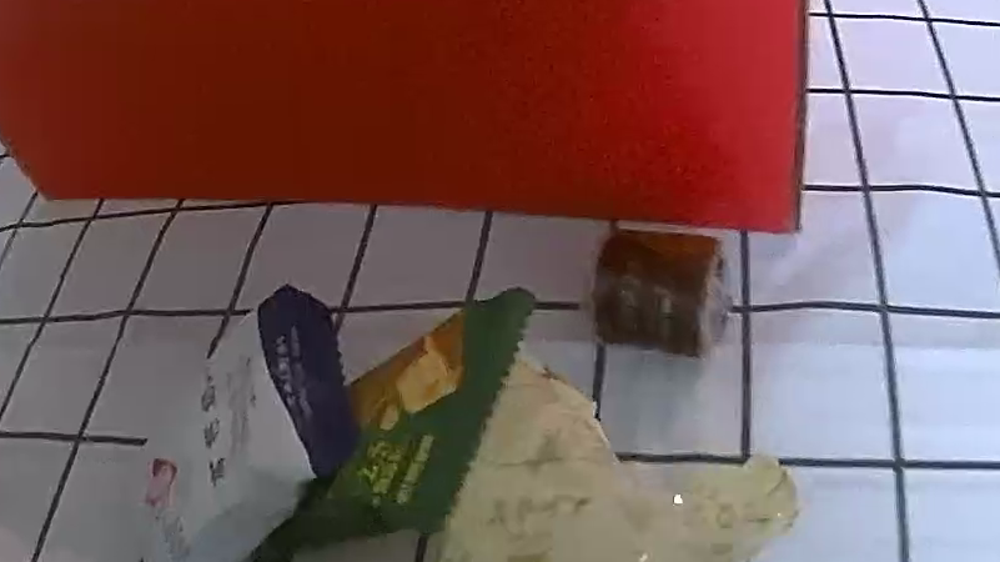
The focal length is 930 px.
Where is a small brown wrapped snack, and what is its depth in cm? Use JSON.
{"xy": [663, 304], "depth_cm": 21.7}
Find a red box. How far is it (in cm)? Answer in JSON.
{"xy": [432, 73], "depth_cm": 22.8}
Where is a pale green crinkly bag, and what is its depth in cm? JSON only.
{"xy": [569, 547], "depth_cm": 12.5}
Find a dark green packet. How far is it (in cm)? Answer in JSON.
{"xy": [432, 435], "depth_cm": 14.7}
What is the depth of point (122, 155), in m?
0.29
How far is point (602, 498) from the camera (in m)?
0.13
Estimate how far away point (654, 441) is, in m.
0.22
